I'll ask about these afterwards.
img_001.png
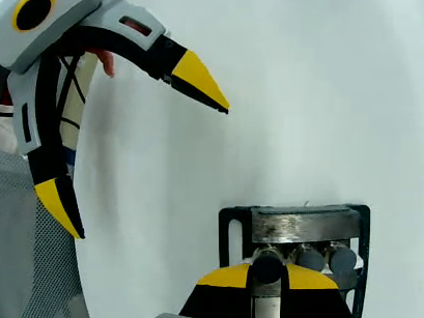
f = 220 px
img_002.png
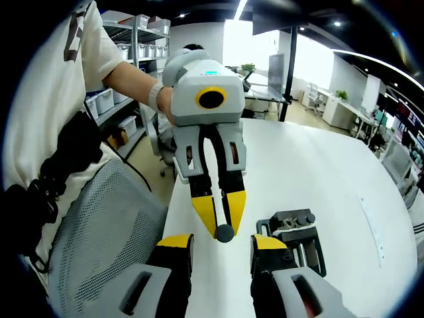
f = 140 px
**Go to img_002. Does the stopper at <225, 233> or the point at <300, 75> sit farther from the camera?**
The point at <300, 75>.

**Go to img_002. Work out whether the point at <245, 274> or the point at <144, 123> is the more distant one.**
The point at <144, 123>.

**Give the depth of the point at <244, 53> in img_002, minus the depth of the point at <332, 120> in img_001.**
262.4cm.

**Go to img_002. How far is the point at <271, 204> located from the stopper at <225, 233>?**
21.1cm.

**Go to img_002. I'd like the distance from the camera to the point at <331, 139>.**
54.9cm.

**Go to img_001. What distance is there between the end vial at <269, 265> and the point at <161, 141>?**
15.5cm.

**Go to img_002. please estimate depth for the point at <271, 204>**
29.5cm.

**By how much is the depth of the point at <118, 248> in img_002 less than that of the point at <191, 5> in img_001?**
7.6cm.

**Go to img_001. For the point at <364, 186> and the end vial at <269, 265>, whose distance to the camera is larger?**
The point at <364, 186>.

